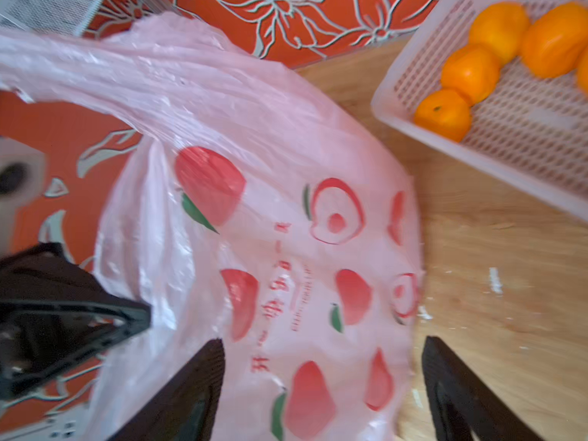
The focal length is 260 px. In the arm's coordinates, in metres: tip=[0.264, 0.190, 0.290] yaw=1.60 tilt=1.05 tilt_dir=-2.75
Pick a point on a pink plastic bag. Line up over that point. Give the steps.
Pink plastic bag: pixel (260, 229)
Going straight down, the gripper lands at: (451, 352)
Error right in the picture ≈ -0.078 m
Error up in the picture ≈ 0.074 m
Picture right, in the arm's axes = (cos(yaw), sin(yaw)) = (cos(1.60), sin(1.60)) = (-0.029, 1.000)
Picture up, in the arm's axes = (-sin(yaw), cos(yaw)) = (-1.000, -0.029)
Move = error right · picture right + error up · picture up = -0.078 · (-0.029, 1.000) + 0.074 · (-1.000, -0.029) = (-0.072, -0.080) m
New position = tip + move = (0.264, 0.190) + (-0.072, -0.080) = (0.192, 0.110) m
Length of the move = √((-0.072)² + (-0.080)²) = 0.108 m
Lined up before moving (within 0.02 m)? 0.108 ≥ 0.02, so no
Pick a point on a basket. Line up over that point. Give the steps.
Basket: pixel (543, 139)
Going straight down, the gripper lands at: (451, 352)
Error right in the picture ≈ 0.155 m
Error up in the picture ≈ 0.224 m
Picture right, in the arm's axes = (cos(yaw), sin(yaw)) = (cos(1.60), sin(1.60)) = (-0.029, 1.000)
Picture up, in the arm's axes = (-sin(yaw), cos(yaw)) = (-1.000, -0.029)
Move = error right · picture right + error up · picture up = 0.155 · (-0.029, 1.000) + 0.224 · (-1.000, -0.029) = (-0.228, 0.149) m
New position = tip + move = (0.264, 0.190) + (-0.228, 0.149) = (0.036, 0.339) m
Length of the move = √((-0.228)² + 0.149²) = 0.272 m
Lined up before moving (within 0.02 m)? 0.272 ≥ 0.02, so no
